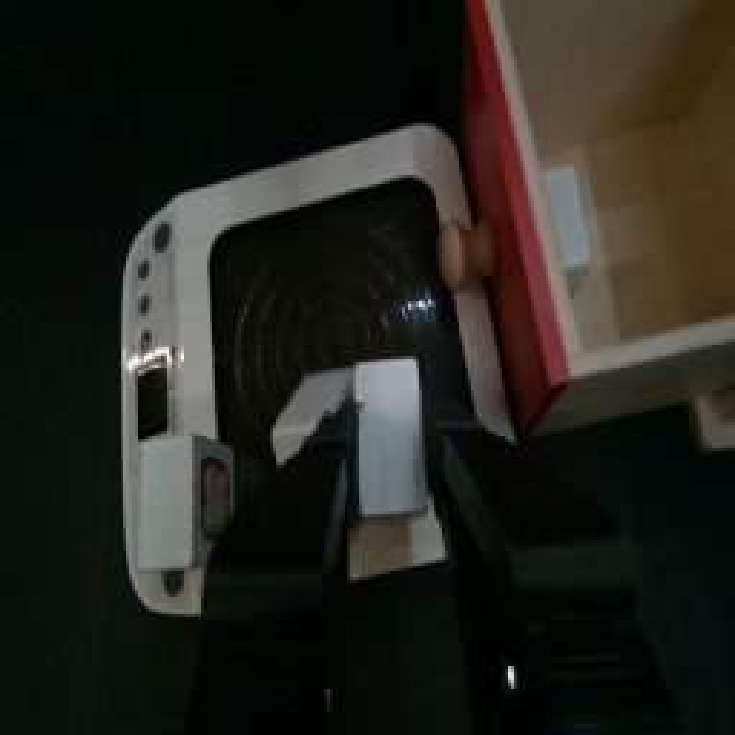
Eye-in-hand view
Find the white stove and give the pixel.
<202, 317>
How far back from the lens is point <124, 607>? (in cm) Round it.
21
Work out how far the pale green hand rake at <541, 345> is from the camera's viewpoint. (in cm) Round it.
Not in frame.
